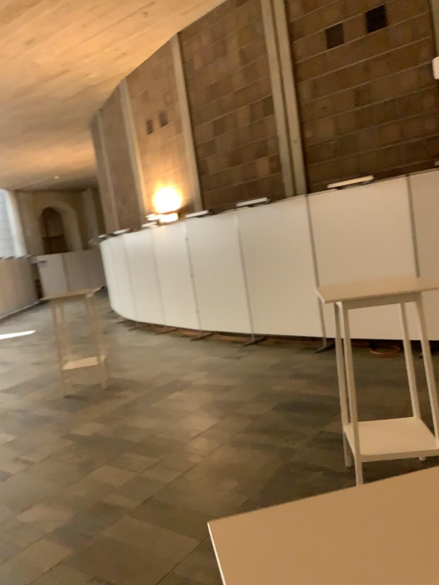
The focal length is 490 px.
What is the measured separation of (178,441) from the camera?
12.8 feet

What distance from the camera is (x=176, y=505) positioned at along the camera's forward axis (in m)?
2.96

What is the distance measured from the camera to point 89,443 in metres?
4.10

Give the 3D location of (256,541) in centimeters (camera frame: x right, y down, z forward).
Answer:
(5, 33, 63)

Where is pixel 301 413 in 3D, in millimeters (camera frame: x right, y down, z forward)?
(694, 1063, 4094)

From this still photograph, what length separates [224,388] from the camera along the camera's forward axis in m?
4.98

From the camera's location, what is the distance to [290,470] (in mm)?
3182

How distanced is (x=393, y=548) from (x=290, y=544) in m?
0.12

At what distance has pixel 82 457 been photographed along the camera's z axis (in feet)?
12.6

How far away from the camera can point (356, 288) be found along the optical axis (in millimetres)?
2816

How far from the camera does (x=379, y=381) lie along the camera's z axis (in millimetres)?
4520

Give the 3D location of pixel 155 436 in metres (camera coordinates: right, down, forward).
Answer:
(-0.52, 1.24, 4.04)

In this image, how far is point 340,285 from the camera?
2.86 m

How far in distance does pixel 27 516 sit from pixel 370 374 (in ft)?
10.6

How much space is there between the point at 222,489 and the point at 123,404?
6.86 ft

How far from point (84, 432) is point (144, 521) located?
1716mm
